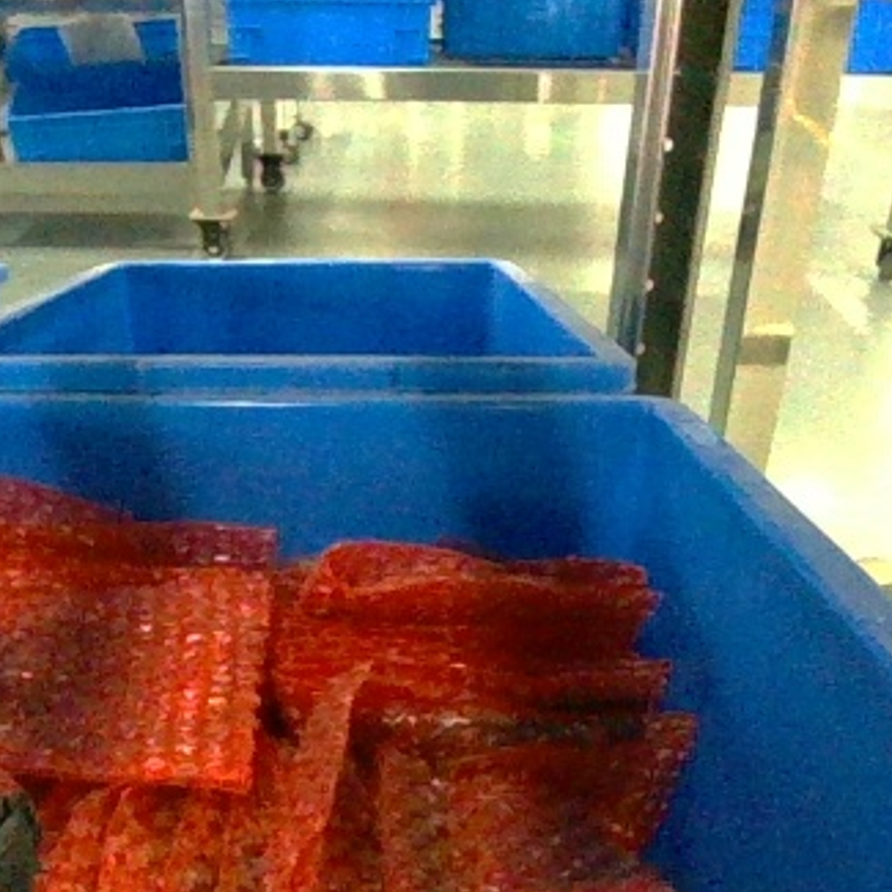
Give the depth of the crumpled bubble-wrap sheets near (x=297, y=830) relative to the camera.
[A] 17.1 centimetres
[B] 4.9 centimetres
[C] 9.1 centimetres
[D] 31.9 centimetres
Answer:
D
How far is the crumpled bubble-wrap sheets near (x=297, y=830) from the tool's pointing line, up or down, in the wrist camera image?
[A] 15.5 centimetres up
[B] 15.5 centimetres down
Answer:
B
Please report the left/right offset of the crumpled bubble-wrap sheets near (x=297, y=830) from the gripper.
[A] 3.3 centimetres to the left
[B] 3.3 centimetres to the right
Answer:
A
